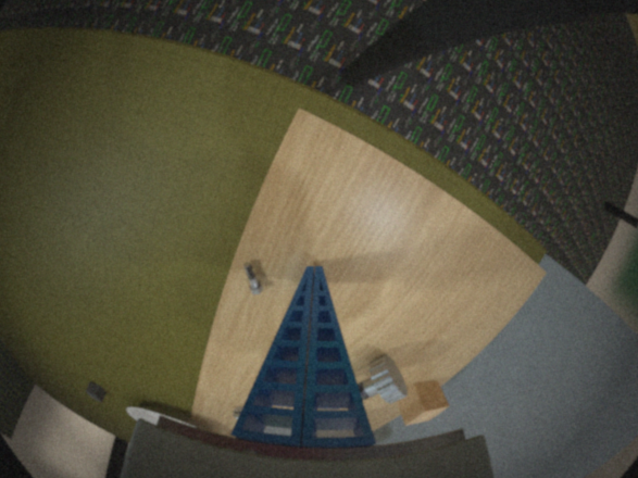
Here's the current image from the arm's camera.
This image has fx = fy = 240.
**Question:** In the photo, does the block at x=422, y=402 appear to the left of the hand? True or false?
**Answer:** false

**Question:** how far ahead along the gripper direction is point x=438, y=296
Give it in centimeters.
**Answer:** Still 1.3 centimeters.

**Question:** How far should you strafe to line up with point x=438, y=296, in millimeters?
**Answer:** It's 101 millimeters right.

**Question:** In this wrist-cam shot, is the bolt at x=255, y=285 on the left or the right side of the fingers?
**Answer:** Easy: left.

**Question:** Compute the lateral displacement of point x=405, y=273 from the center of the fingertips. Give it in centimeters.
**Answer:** Looks like 6.4 centimeters right.

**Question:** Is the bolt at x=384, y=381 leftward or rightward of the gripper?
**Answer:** Right, that's it.

